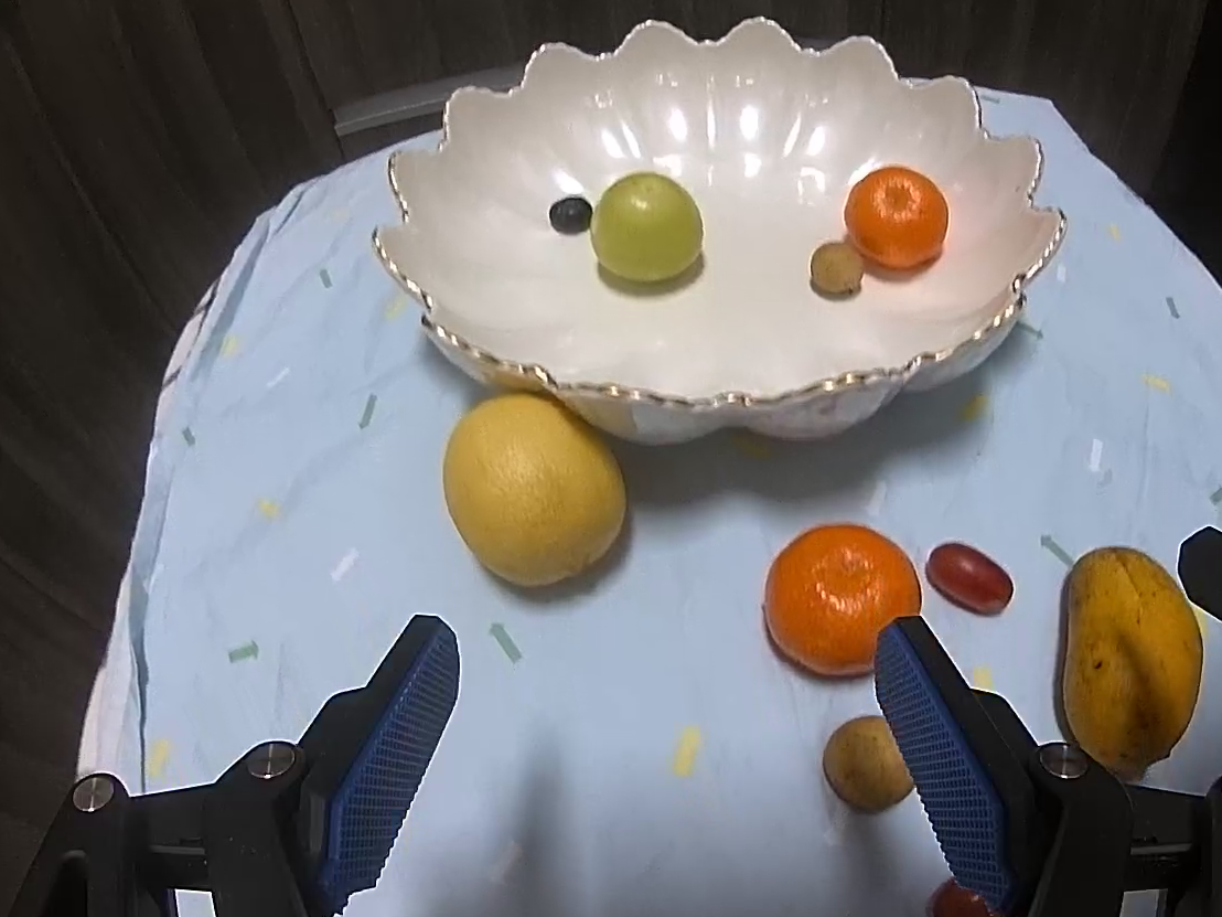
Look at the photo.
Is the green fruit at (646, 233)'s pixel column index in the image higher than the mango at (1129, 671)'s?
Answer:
No.
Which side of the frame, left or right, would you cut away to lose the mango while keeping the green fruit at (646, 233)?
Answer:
Right.
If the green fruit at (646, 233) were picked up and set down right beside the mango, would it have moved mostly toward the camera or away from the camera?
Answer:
Toward the camera.
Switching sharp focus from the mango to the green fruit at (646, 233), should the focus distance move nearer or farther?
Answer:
Farther.
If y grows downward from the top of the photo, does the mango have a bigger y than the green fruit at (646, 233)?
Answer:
Yes.
